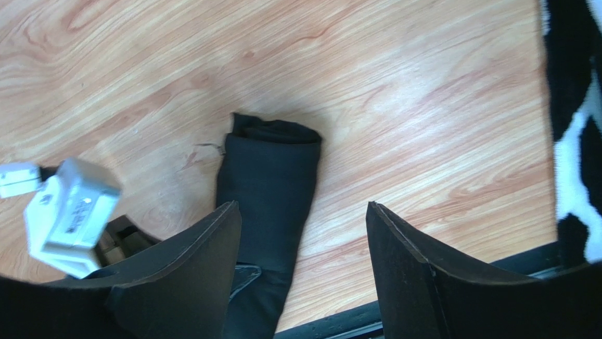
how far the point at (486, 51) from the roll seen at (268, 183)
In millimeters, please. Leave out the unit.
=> 201
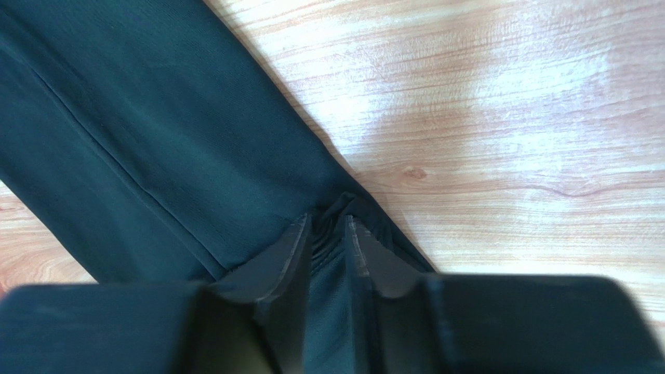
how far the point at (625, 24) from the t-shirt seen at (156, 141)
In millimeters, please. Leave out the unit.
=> 206
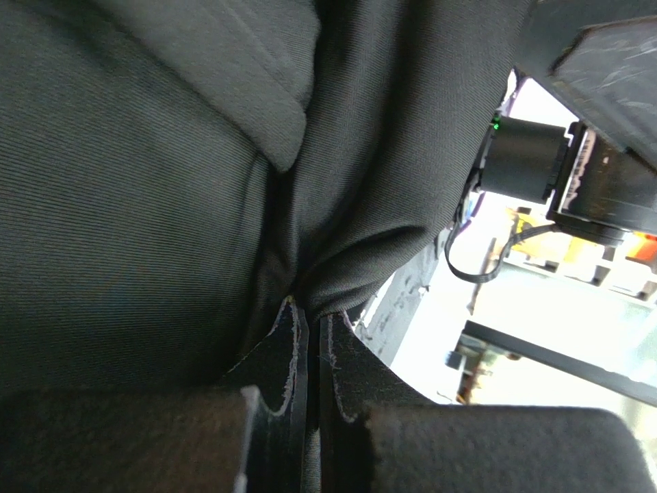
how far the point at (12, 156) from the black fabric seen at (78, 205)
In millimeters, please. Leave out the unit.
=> 14
